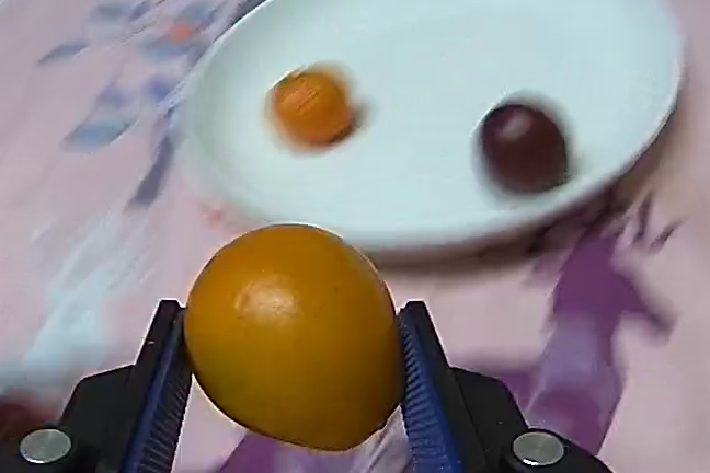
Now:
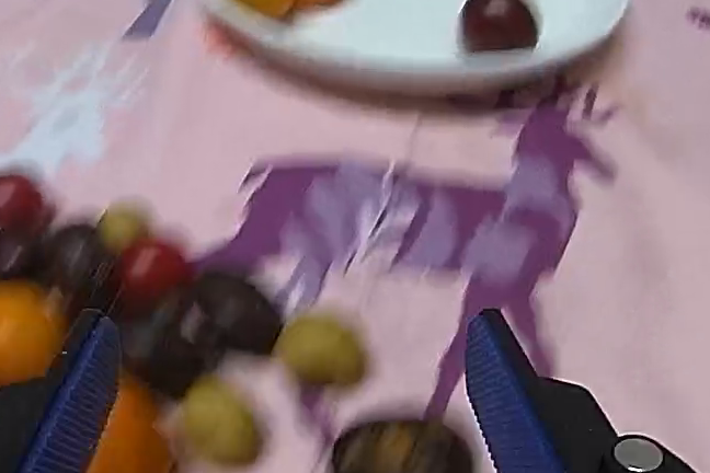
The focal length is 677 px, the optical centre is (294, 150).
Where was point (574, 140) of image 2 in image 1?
[623, 279]
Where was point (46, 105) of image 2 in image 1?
[55, 297]
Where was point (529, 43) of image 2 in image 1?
[561, 172]
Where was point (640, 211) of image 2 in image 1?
[702, 371]
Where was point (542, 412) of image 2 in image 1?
on the gripper
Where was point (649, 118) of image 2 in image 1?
out of view
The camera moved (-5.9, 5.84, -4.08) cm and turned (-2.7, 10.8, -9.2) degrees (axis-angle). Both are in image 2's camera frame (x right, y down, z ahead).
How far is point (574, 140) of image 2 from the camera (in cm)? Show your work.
Same point in image 1: (623, 279)
Lens distortion: too large to triangulate
Depth ≈ 29.3 cm
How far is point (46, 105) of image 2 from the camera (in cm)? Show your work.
Same point in image 1: (55, 297)
Lens distortion: too large to triangulate
Depth ≈ 33.2 cm
